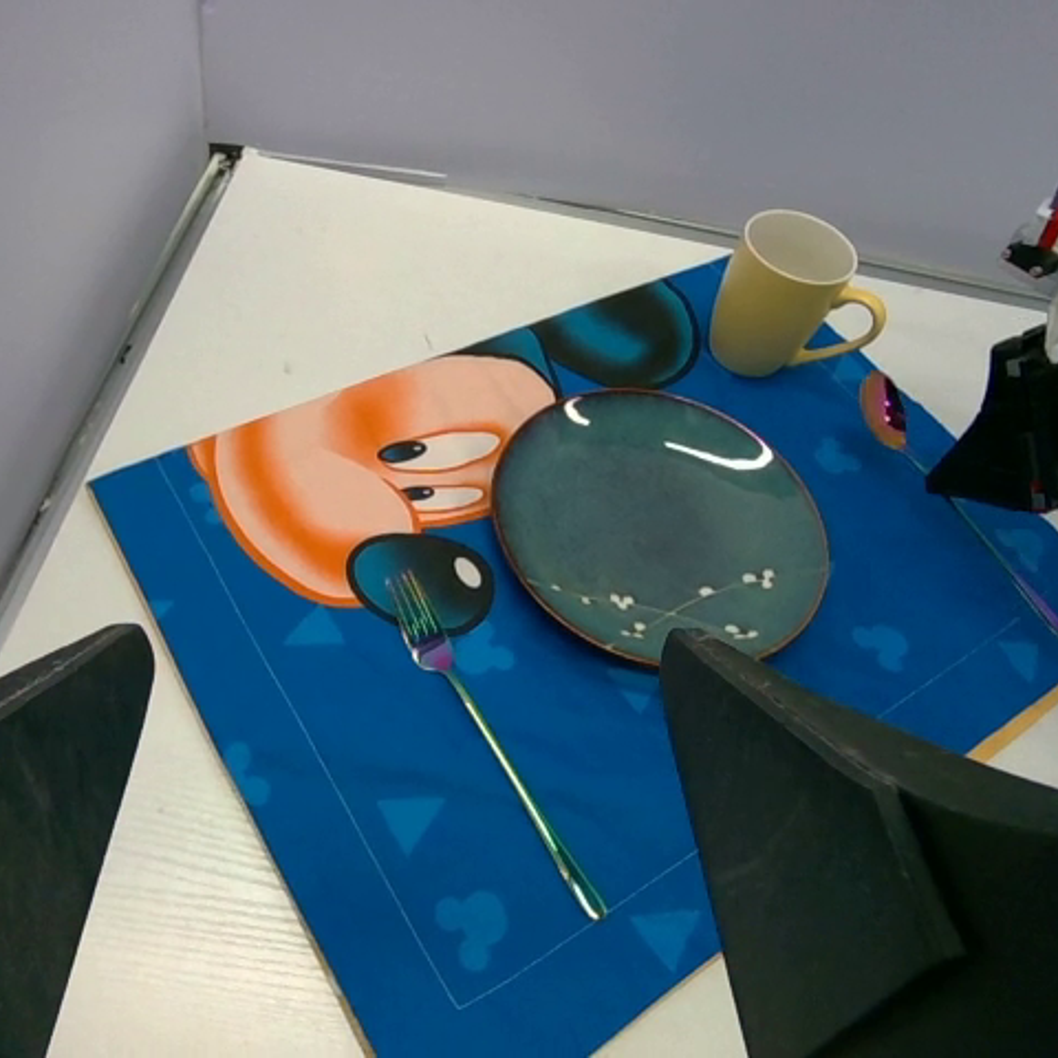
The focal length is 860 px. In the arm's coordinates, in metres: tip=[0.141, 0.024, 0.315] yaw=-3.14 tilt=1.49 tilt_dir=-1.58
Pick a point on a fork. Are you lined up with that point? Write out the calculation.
Fork: pixel (419, 627)
Going straight down, the gripper lands at: (354, 952)
Gap right in the image: about 0.027 m
Gap up in the image: about 0.174 m
Image right, in the arm's axes = (cos(yaw), sin(yaw)) = (cos(-3.14), sin(-3.14)) = (-1.000, -0.002)
Image up, in the arm's axes = (-sin(yaw), cos(yaw)) = (0.002, -1.000)
Move = gap right * image right + gap up * image up = 0.027 * (-1.000, -0.002) + 0.174 * (0.002, -1.000) = (-0.027, -0.174) m
New position = tip + move = (0.141, 0.024) + (-0.027, -0.174) = (0.114, -0.150) m
Distance to move = sqrt((-0.027)^2 + (-0.174)^2) = 0.176 m
Lined up (within 0.02 m)? 0.176 >= 0.02, so no
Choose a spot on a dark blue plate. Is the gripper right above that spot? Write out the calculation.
Dark blue plate: pixel (651, 519)
Going straight down, the gripper lands at: (354, 952)
Gap right in the image: about 0.174 m
Gap up in the image: about 0.261 m
Image right, in the arm's axes = (cos(yaw), sin(yaw)) = (cos(-3.14), sin(-3.14)) = (-1.000, -0.002)
Image up, in the arm's axes = (-sin(yaw), cos(yaw)) = (0.002, -1.000)
Move = gap right * image right + gap up * image up = 0.174 * (-1.000, -0.002) + 0.261 * (0.002, -1.000) = (-0.173, -0.261) m
New position = tip + move = (0.141, 0.024) + (-0.173, -0.261) = (-0.032, -0.237) m
Distance to move = sqrt((-0.173)^2 + (-0.261)^2) = 0.313 m
Lined up (within 0.02 m)? 0.313 >= 0.02, so no
